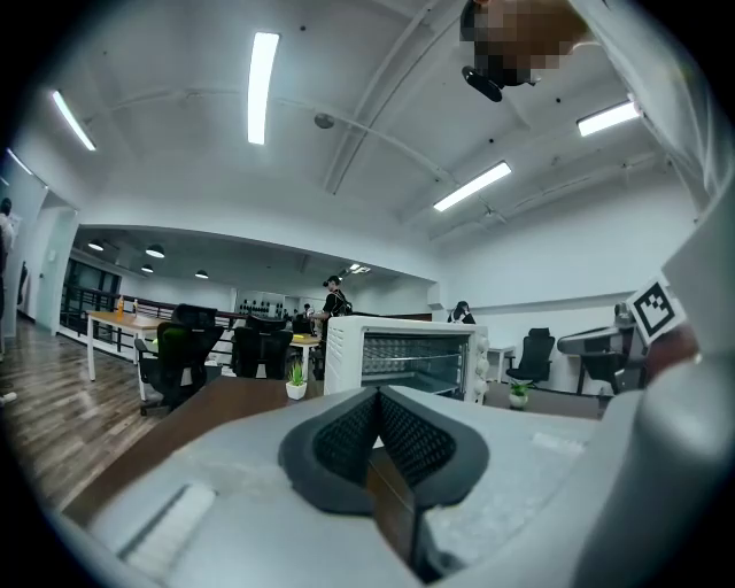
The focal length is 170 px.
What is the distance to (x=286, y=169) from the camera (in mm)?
2404

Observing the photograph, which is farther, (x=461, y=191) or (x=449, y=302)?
(x=449, y=302)

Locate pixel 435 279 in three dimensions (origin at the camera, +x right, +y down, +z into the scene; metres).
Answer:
(1.448, -0.375, 3.739)

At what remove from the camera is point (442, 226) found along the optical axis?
3.471 meters

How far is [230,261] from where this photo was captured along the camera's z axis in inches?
136.99

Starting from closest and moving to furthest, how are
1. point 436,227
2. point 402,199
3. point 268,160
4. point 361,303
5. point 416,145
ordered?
point 416,145 → point 268,160 → point 402,199 → point 436,227 → point 361,303

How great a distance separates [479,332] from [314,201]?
3.161 meters

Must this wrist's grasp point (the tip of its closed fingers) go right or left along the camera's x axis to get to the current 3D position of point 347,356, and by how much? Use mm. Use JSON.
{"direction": "left", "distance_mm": 50}

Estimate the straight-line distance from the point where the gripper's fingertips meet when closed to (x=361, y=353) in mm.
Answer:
201

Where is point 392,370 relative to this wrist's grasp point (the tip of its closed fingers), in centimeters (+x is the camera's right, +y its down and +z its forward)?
(6.8, 21.4, 48.4)

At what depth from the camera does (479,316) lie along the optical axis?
302.5 cm

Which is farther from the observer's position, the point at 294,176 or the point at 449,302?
the point at 449,302

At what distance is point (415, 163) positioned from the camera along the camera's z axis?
2191mm

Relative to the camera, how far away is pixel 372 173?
2.498 m

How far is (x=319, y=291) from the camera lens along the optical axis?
449.0 centimetres

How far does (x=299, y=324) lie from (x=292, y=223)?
1.890 m

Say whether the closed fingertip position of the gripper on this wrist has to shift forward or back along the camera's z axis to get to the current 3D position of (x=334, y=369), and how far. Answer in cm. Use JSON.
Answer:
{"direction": "forward", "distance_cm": 25.8}

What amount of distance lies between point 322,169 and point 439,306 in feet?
11.543

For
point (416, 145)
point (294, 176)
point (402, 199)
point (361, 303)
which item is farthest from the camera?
point (361, 303)

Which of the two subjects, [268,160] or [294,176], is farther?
[294,176]

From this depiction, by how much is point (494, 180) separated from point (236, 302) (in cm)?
530.1

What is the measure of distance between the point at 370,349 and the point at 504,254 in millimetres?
3264

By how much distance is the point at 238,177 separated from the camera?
6.883 feet

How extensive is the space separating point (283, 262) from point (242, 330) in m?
3.260

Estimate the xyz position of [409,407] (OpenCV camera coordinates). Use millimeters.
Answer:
(19, 56, 78)

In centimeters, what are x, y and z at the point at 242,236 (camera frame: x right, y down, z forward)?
(-192.9, -91.1, 218.7)

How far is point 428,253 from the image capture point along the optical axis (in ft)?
12.256
